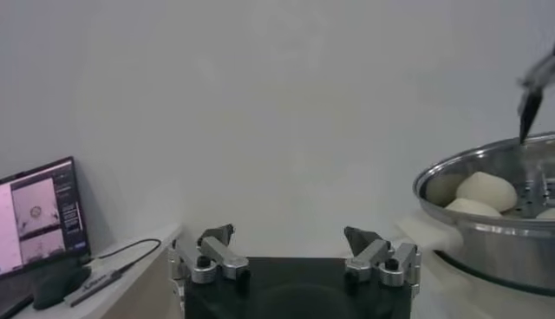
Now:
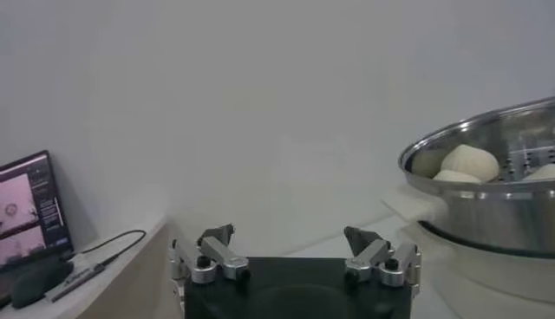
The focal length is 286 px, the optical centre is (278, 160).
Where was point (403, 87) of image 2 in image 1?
[420, 108]
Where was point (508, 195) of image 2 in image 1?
[525, 232]
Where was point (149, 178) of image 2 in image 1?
[166, 187]
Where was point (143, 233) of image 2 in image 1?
[158, 242]
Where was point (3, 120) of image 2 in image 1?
[34, 127]
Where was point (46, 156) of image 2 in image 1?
[71, 162]
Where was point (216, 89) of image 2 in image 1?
[235, 104]
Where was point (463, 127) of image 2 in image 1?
[480, 154]
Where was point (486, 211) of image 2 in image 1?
[501, 245]
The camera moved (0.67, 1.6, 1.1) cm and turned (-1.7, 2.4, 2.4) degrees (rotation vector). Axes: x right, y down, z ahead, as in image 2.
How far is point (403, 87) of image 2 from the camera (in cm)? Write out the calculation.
In image 1: (420, 108)
Lens distortion: small
Without the rotation = (420, 108) rotated by (1.7, -2.4, -2.4) degrees = (404, 95)
Shift in y = 95 - 87 = 8 px, too small to triangulate
Depth: about 65.5 cm
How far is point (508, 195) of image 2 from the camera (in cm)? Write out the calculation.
In image 1: (525, 232)
Lens distortion: small
Without the rotation = (525, 232) rotated by (1.7, -2.4, -2.4) degrees = (506, 211)
Shift in y = 211 - 195 = 16 px
Pixels from centre = 211 - 160 = 51 px
Depth = (focal length * move down - pixels from centre * move ahead) / shift = (286 * 1.6 - 51 * 1.1) / 16 = (457.6 - 56.1) / 16 = 401.5 / 16 = 25.1 cm
